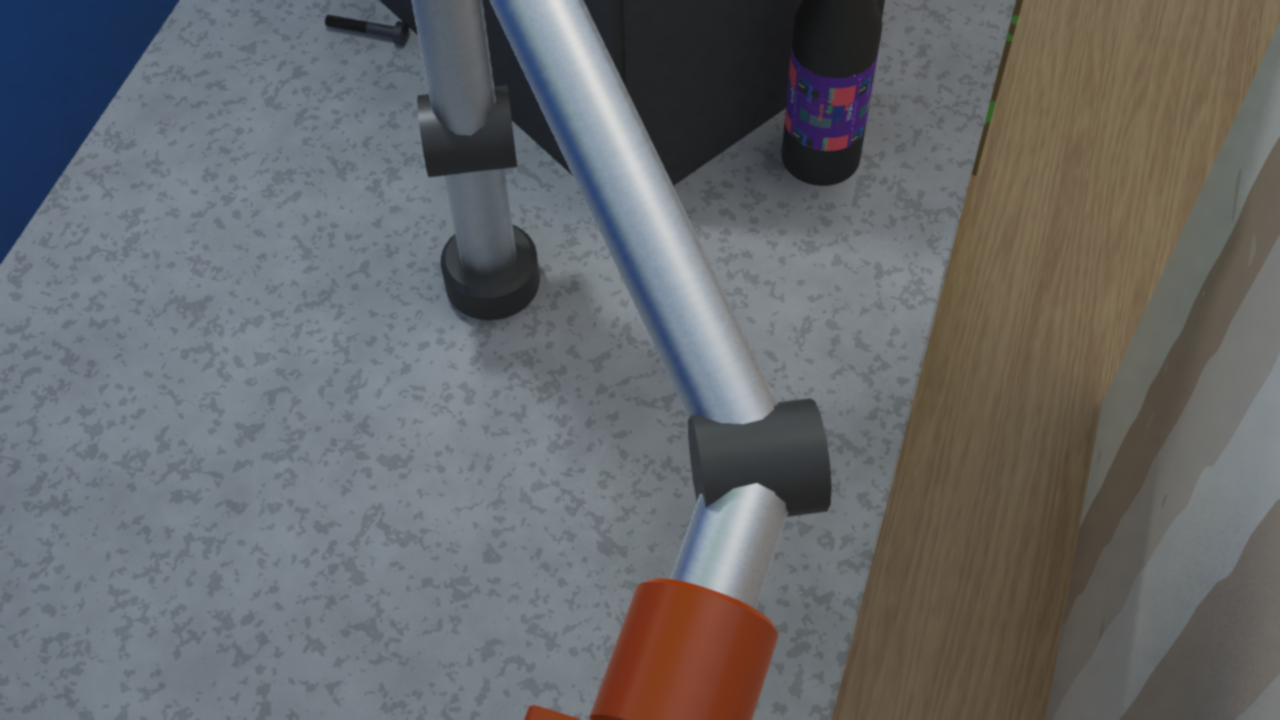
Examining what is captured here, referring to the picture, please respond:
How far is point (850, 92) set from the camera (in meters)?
1.043

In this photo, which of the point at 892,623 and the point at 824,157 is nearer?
the point at 824,157

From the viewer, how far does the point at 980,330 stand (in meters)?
1.929

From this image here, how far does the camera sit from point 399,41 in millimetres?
1199

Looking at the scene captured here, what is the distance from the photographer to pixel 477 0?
0.851 meters

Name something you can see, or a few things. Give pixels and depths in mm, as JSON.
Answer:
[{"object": "bolt", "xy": [371, 28], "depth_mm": 1203}]

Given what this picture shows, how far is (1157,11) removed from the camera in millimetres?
2234

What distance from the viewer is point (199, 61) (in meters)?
1.204

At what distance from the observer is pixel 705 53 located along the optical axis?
1.037 meters

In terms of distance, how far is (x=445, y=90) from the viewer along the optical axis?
0.890 meters

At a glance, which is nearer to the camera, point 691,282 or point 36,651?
point 691,282

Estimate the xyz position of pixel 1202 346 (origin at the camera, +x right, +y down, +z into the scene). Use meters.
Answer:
(0.484, -0.012, 1.296)

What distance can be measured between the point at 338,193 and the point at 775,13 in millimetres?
349

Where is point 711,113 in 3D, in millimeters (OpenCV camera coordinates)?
(52, -179, 1096)

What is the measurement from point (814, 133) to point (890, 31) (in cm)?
18.4

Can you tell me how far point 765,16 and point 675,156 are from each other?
0.392 feet

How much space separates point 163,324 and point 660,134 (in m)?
0.377

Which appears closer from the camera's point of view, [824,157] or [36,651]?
[36,651]
